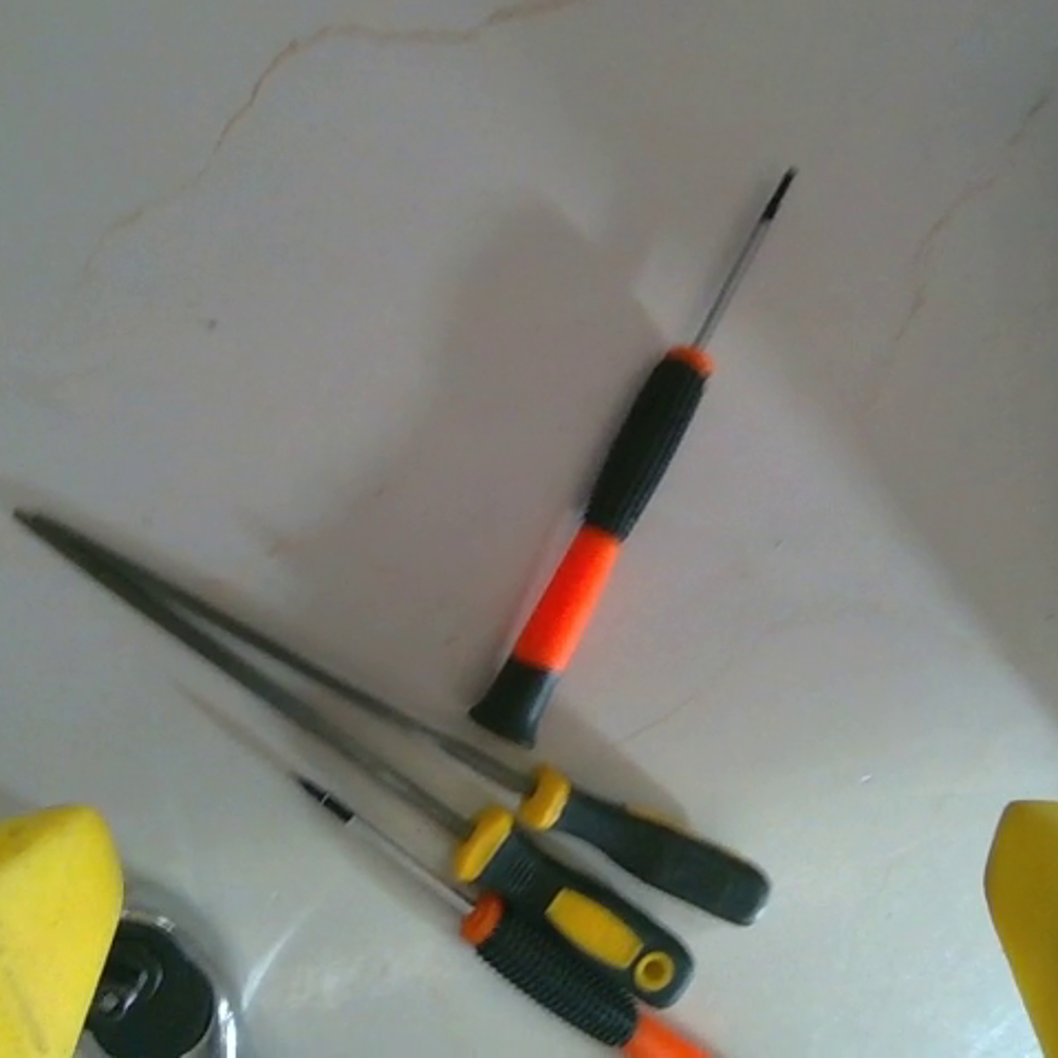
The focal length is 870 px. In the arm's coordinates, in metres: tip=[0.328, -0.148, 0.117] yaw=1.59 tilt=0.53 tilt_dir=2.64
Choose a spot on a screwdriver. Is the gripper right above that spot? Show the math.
Screwdriver: at (514, 704)
Going straight down, the gripper lands at: (424, 693)
Gap right in the picture: about 0.017 m
Gap up in the picture: about -0.001 m
Picture right, in the arm's axes = (cos(yaw), sin(yaw)) = (cos(1.59), sin(1.59)) = (-0.019, 1.000)
Picture up, in the arm's axes = (-sin(yaw), cos(yaw)) = (-1.000, -0.019)
Move = gap right * picture right + gap up * picture up = 0.017 * (-0.019, 1.000) + (-0.001) * (-1.000, -0.019) = (0.001, 0.017) m
Goal = tip + move = (0.328, -0.148) + (0.001, 0.017) = (0.329, -0.131) m
Distance to move = sqrt(0.001^2 + 0.017^2) = 0.017 m
Lined up (within 0.02 m)? 0.017 < 0.02, so yes
